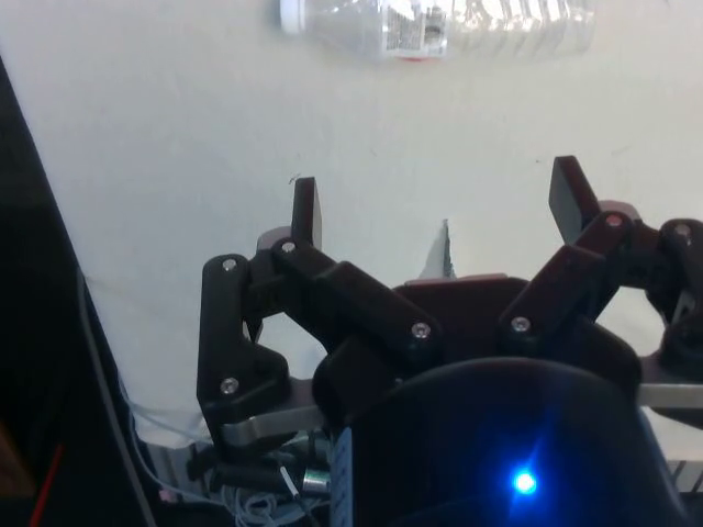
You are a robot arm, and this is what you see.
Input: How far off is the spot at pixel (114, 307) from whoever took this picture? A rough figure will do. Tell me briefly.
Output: 73cm from the camera.
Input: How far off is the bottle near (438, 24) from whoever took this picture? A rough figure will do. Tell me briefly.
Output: 47cm from the camera.
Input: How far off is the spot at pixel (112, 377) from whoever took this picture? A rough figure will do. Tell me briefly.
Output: 81cm from the camera.
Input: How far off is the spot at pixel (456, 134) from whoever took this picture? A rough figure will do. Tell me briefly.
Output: 60cm from the camera.
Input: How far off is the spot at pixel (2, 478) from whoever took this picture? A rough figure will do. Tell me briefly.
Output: 102cm from the camera.
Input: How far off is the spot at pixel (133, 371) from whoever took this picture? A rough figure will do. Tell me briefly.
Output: 80cm from the camera.
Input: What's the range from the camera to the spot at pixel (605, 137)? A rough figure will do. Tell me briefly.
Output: About 60cm.
